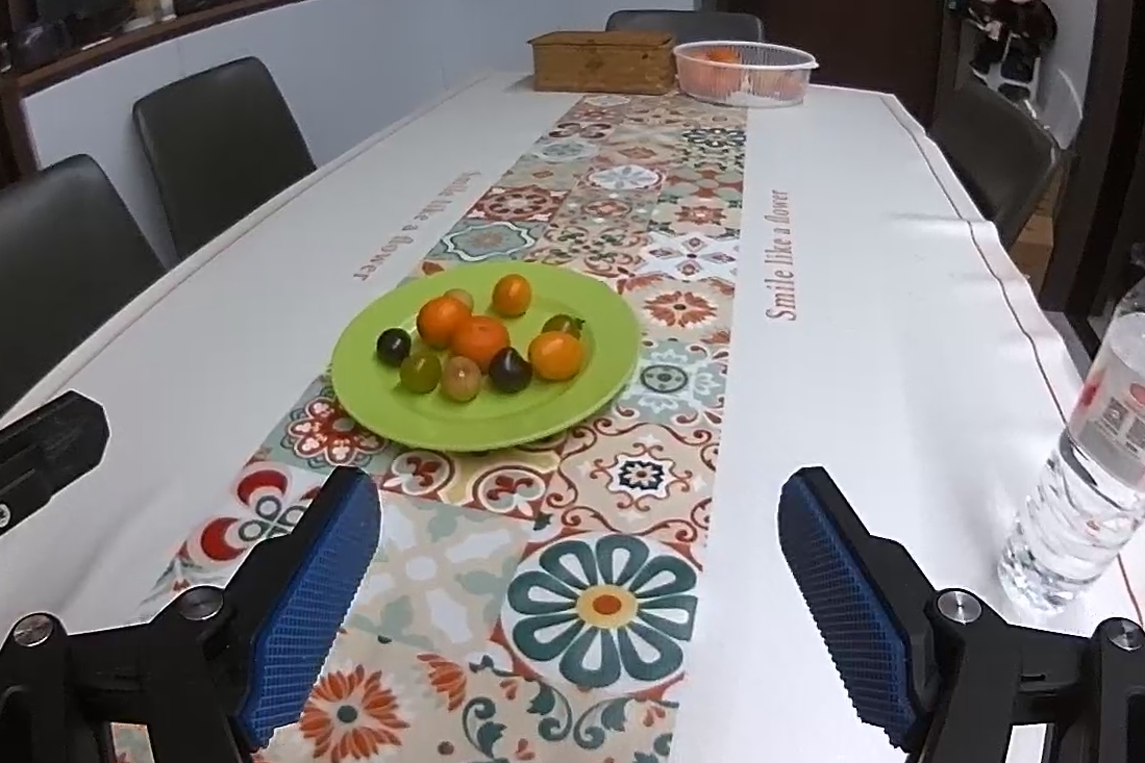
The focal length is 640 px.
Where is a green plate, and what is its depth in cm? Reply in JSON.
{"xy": [427, 423], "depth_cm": 39.0}
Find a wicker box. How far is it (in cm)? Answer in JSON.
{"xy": [572, 60], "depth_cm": 112.0}
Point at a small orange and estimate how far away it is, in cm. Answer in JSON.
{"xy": [555, 352], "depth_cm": 41.8}
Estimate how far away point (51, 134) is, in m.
0.788
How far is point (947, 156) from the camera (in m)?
0.815
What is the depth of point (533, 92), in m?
1.164
